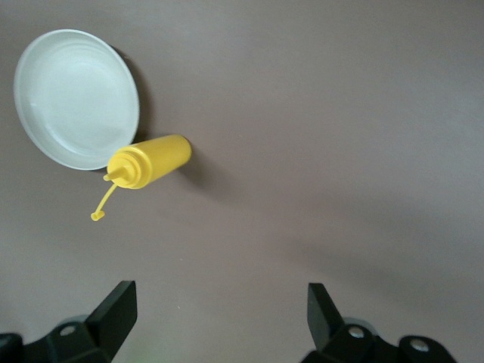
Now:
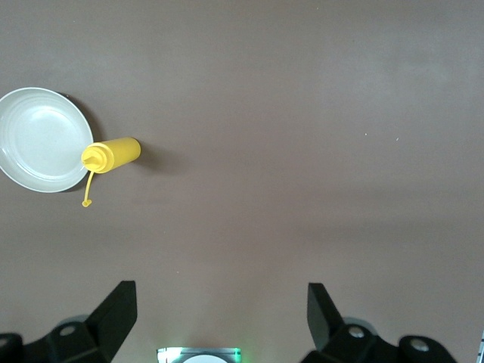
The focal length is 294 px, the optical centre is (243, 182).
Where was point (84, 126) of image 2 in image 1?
[132, 103]
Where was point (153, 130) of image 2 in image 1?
[215, 139]
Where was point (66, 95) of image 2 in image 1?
[125, 57]
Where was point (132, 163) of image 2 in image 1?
[175, 170]
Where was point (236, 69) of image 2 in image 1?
[353, 103]
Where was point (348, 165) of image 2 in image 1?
[444, 277]
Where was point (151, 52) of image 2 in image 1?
[251, 39]
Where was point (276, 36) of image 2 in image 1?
[429, 78]
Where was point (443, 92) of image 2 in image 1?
out of view
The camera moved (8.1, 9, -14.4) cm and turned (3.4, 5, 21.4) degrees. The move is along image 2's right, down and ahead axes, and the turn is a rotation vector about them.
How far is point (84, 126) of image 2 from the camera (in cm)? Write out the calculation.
Match in image 1: (132, 103)
Lens distortion: small
Without the rotation = (132, 103) rotated by (-3.4, -5, -21.4) degrees = (84, 170)
Parallax in y = 170 - 126 = 44 px
Pixels from centre = 170 - 182 = -12 px
Depth = (focal length * move down - pixels from centre * move ahead) / parallax = (294 * 9 - (-12) * (-14.4)) / 44 = (2646 - 172.8) / 44 = 2473.2 / 44 = 56.2 cm
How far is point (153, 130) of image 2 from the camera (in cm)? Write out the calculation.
Match in image 1: (215, 139)
Lens distortion: small
Without the rotation = (215, 139) rotated by (-3.4, -5, -21.4) degrees = (179, 174)
Parallax in y = 174 - 130 = 44 px
Pixels from centre = 174 - 182 = -8 px
Depth = (focal length * move down - pixels from centre * move ahead) / parallax = (294 * 9 - (-8) * (-14.4)) / 44 = (2646 - 115.2) / 44 = 2530.8 / 44 = 57.5 cm
